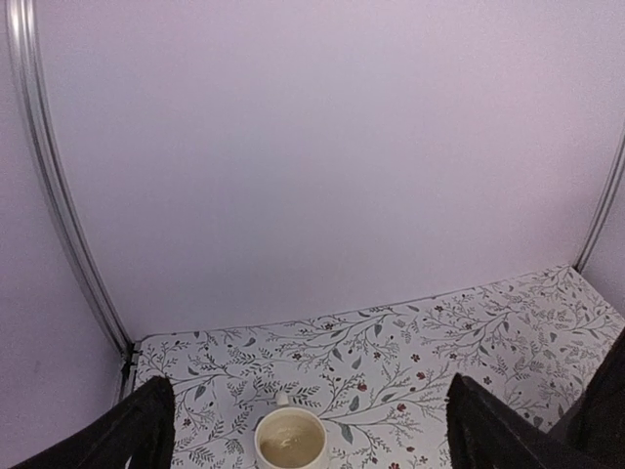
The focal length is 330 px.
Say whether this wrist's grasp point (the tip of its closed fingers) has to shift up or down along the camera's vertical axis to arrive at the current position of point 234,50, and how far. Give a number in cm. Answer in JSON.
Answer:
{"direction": "up", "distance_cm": 27.7}

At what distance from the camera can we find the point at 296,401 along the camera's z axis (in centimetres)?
48.4

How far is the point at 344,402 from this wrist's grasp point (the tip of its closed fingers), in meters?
0.451

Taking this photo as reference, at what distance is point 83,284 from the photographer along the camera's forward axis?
0.462 m

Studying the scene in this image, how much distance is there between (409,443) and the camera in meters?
0.412

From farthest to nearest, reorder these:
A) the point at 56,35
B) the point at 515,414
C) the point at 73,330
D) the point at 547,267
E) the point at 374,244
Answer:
the point at 547,267 → the point at 374,244 → the point at 73,330 → the point at 56,35 → the point at 515,414

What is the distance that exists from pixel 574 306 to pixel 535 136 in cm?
43.8

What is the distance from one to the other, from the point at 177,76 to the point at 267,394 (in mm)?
488

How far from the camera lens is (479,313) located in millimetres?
636

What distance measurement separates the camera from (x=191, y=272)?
20.86 inches

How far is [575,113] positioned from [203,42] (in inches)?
27.68

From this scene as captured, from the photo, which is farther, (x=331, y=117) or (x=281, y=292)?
(x=281, y=292)

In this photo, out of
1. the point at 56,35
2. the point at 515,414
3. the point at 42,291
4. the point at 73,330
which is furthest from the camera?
the point at 73,330

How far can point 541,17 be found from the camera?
0.394m

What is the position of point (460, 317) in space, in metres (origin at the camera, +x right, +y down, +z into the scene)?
(0.314, 0.181, 0.630)

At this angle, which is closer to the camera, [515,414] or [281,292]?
[515,414]

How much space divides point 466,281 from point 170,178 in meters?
0.634

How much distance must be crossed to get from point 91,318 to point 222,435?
0.970 ft

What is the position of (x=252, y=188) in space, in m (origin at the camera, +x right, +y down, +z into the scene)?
(-0.083, -0.061, 0.475)

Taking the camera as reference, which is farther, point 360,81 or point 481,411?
point 360,81

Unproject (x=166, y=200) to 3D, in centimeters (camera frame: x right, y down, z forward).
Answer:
(-20.9, -4.3, 45.5)

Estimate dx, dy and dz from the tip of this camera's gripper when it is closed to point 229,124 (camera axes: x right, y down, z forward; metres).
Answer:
(-0.106, -0.192, 0.326)

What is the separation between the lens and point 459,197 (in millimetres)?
561

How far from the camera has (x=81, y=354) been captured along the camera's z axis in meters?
0.421

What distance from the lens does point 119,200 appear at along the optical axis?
438mm

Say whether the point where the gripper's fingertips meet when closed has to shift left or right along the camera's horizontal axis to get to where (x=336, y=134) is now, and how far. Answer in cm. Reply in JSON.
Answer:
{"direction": "right", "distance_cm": 3.8}

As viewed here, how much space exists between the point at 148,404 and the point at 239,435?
440mm
